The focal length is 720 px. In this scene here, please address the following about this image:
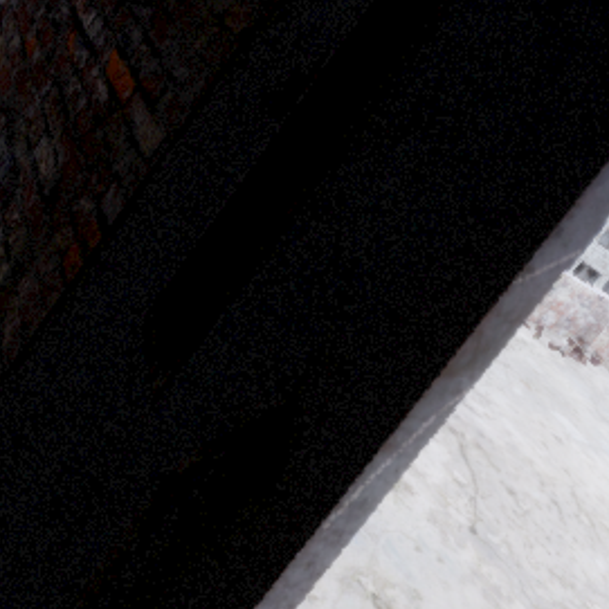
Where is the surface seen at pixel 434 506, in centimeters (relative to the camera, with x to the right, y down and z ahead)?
(72, 102, 396)

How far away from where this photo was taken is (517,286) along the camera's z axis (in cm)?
70

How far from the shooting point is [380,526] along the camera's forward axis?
11.5ft

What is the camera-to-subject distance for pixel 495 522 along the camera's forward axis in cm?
423

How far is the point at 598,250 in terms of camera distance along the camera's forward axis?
43208 millimetres

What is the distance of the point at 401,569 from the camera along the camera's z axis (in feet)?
11.0

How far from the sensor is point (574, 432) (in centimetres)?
661

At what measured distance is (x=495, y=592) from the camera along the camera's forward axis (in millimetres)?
3649

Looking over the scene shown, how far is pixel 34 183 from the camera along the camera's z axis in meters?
2.35

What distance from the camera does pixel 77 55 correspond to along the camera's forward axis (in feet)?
8.11
